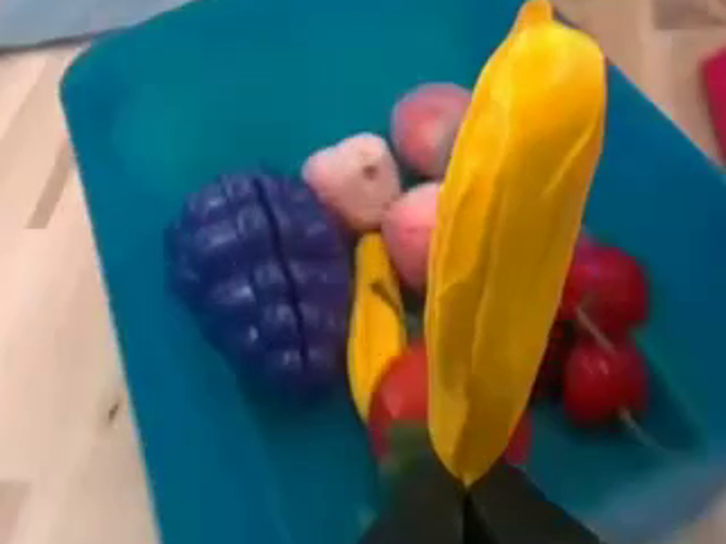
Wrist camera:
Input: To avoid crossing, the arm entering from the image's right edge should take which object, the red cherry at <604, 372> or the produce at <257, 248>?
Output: The red cherry
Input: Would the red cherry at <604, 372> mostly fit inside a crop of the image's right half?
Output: Yes
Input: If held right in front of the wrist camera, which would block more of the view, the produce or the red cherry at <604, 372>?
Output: The produce
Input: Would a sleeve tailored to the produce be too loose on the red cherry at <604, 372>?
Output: Yes
